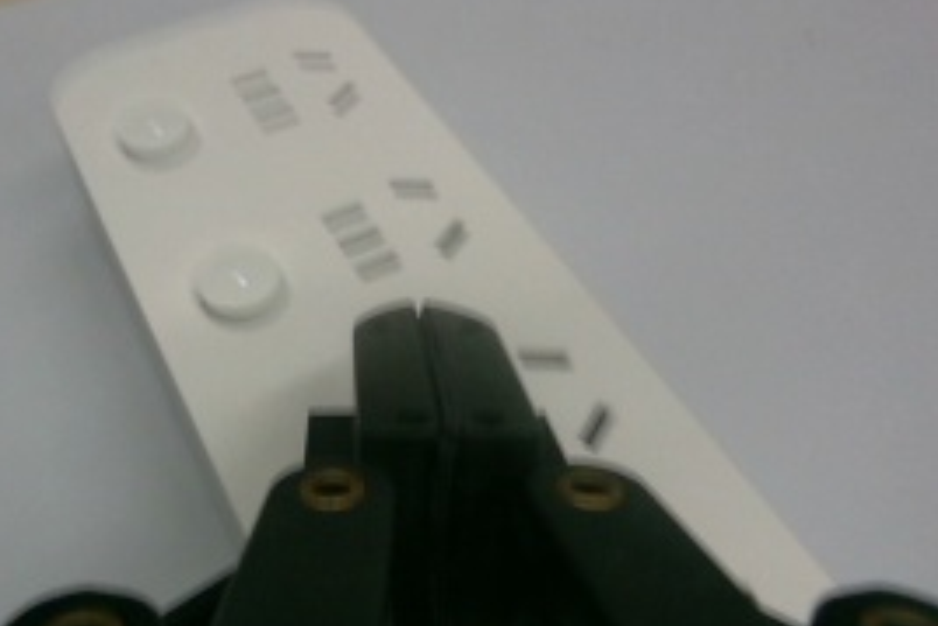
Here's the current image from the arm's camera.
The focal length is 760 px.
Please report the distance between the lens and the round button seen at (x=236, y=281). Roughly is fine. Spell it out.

One hundred twenty-seven millimetres

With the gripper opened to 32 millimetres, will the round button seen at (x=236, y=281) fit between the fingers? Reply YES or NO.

YES

